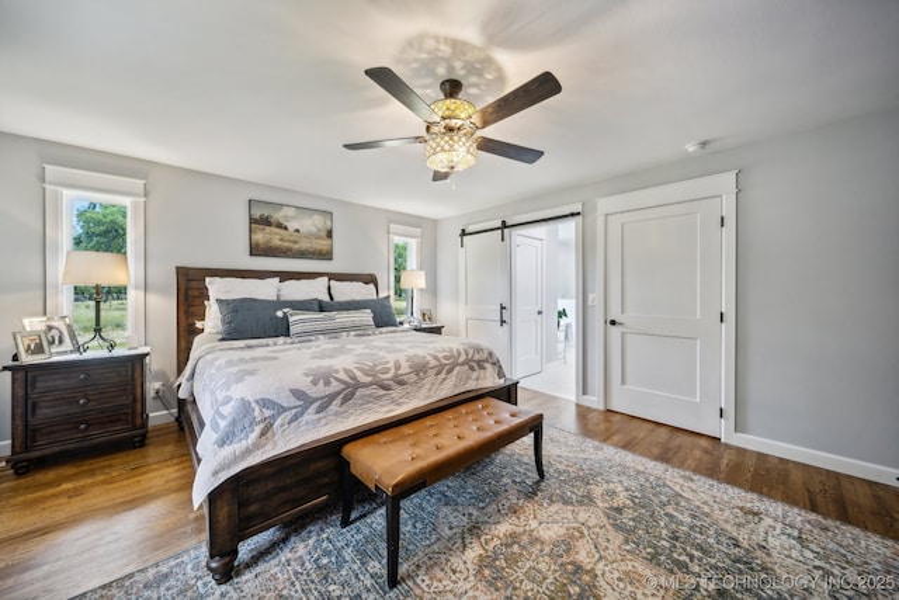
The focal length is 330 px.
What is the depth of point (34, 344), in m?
2.26
